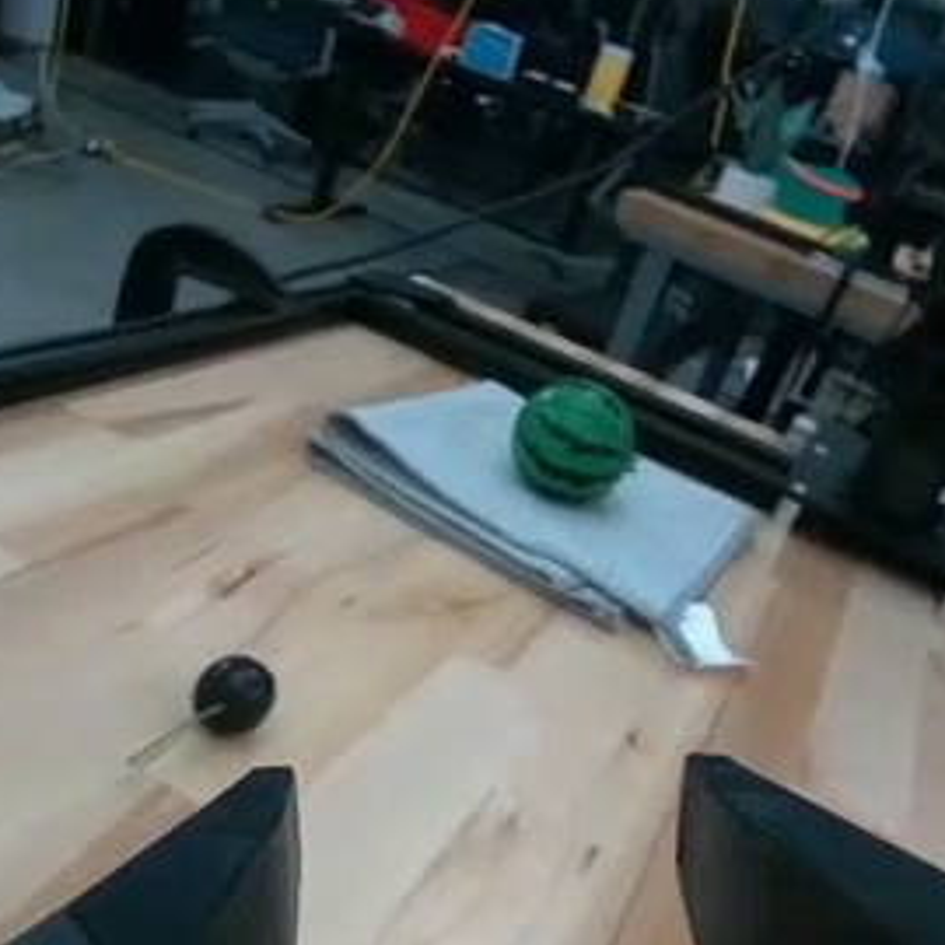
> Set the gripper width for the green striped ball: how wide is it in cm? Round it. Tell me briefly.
I'd say 6 cm.
